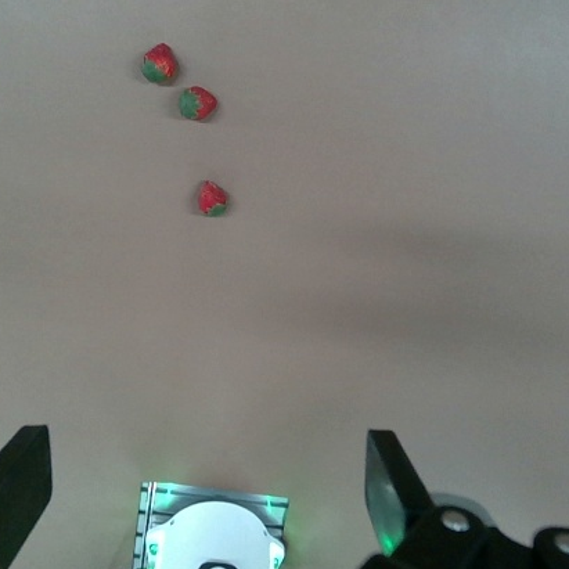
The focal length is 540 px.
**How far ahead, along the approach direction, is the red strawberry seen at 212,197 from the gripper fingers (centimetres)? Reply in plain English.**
Depth-wise, along the approach, the red strawberry seen at 212,197 lies in front of the fingers by 40.0 centimetres.

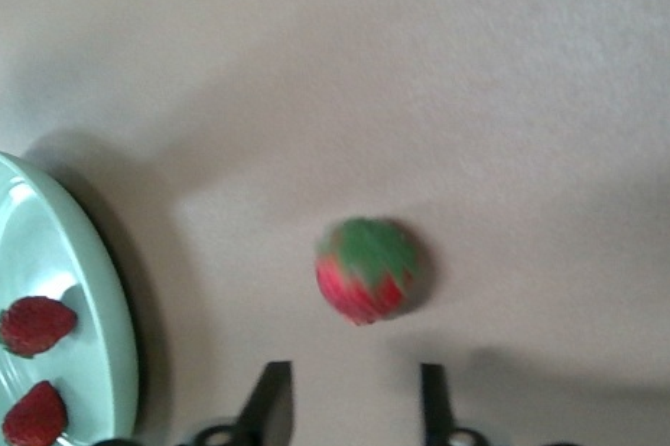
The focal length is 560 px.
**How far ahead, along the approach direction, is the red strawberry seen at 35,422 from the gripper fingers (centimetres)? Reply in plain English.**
Depth-wise, along the approach, the red strawberry seen at 35,422 lies in front of the fingers by 12.6 centimetres.

